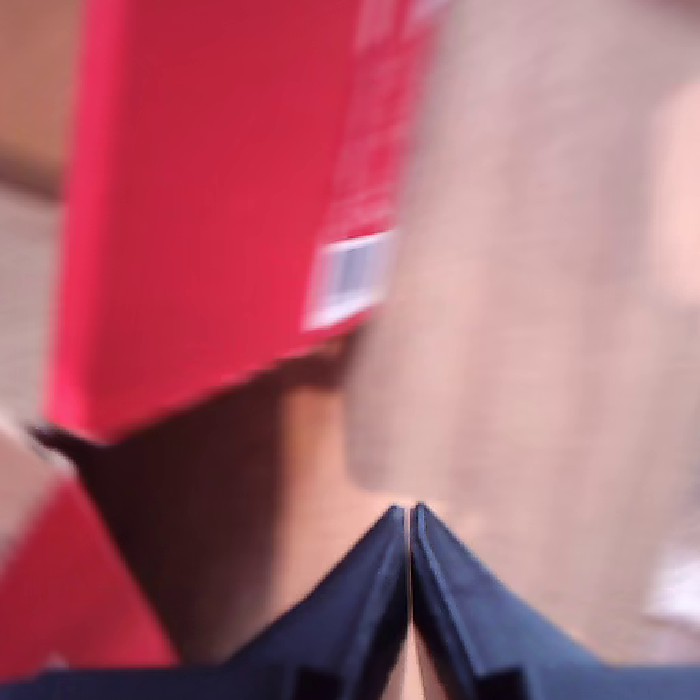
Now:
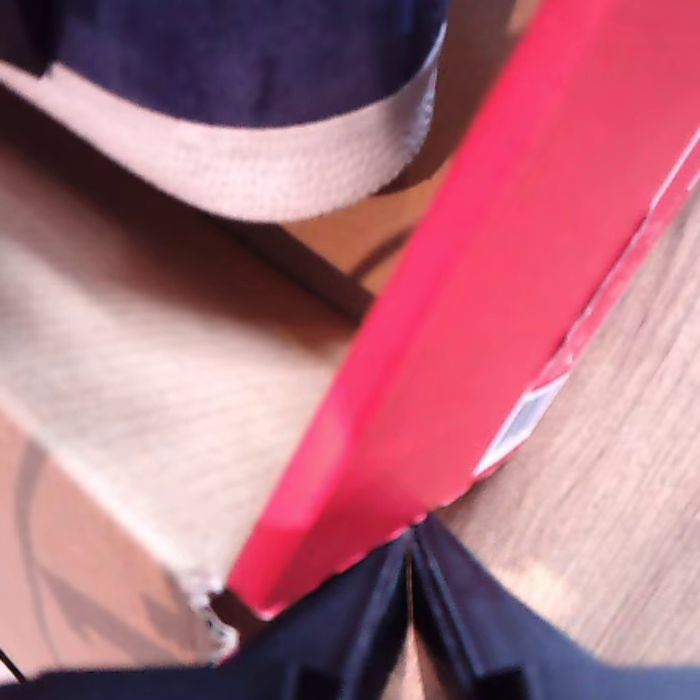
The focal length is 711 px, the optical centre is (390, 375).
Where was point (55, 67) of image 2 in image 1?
moved
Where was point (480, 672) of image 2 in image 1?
on the gripper
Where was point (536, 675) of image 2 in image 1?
on the gripper
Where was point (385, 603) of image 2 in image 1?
on the gripper
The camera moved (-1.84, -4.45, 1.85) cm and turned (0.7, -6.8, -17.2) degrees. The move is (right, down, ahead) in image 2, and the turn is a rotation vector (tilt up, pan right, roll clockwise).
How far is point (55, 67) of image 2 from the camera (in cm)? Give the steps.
Same point in image 1: it moved, so can't triangulate
Estimated depth ≈ 9.8 cm
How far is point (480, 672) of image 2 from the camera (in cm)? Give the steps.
Same point in image 1: it moves with the camera, so can't triangulate
Estimated depth ≈ 7.6 cm
